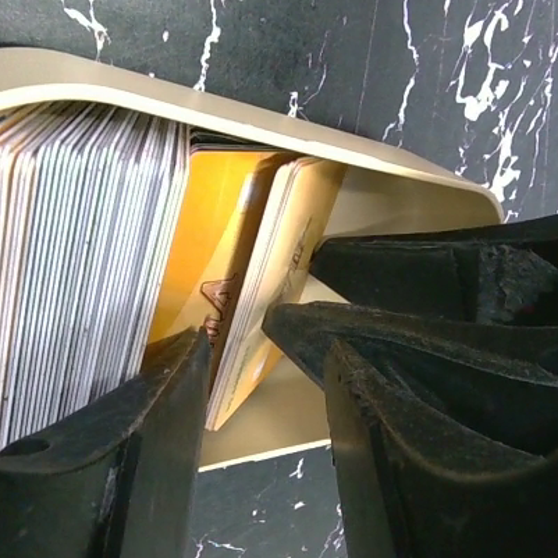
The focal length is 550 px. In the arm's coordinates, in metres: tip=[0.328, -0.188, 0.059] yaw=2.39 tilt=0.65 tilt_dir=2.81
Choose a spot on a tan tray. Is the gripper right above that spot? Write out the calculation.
Tan tray: pixel (394, 192)
Where the gripper would land: (241, 320)
Gap right in the picture: about 0.068 m
Gap up in the picture: about 0.017 m
Picture right, in the arm's axes = (cos(yaw), sin(yaw)) = (cos(2.39), sin(2.39)) = (-0.731, 0.683)
Picture up, in the arm's axes = (-sin(yaw), cos(yaw)) = (-0.683, -0.731)
Move = gap right * picture right + gap up * picture up = 0.068 * (-0.731, 0.683) + 0.017 * (-0.683, -0.731) = (-0.061, 0.034) m
Target = tip + move = (0.328, -0.188) + (-0.061, 0.034) = (0.267, -0.154) m
Length of the move = sqrt((-0.061)^2 + 0.034^2) = 0.070 m
Lined up (within 0.02 m)? 0.070 >= 0.02, so no
